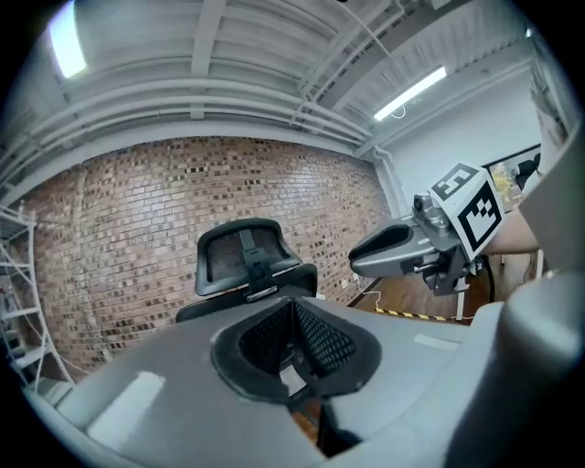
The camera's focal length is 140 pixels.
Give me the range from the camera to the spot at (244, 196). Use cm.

125.0

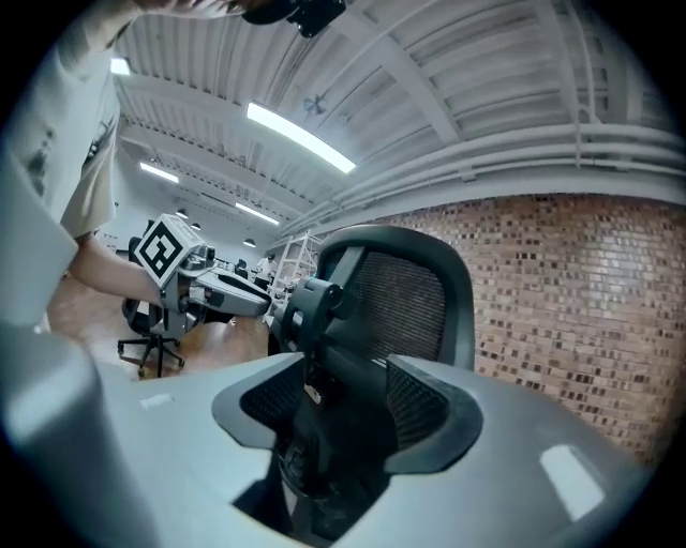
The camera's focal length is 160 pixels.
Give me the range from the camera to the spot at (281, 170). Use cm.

270.0

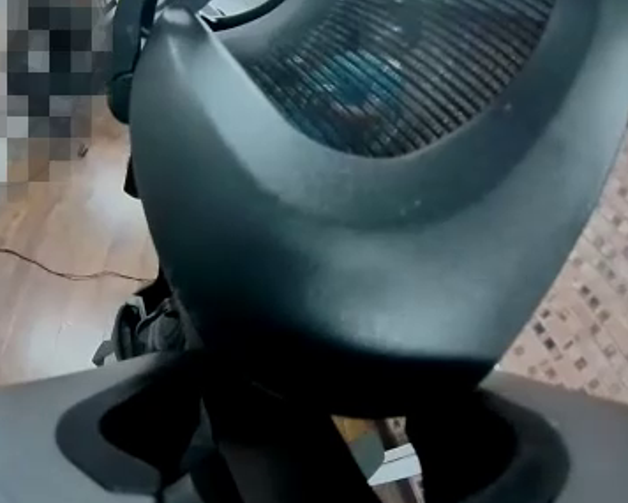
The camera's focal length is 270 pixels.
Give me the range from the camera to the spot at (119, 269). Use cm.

105.3

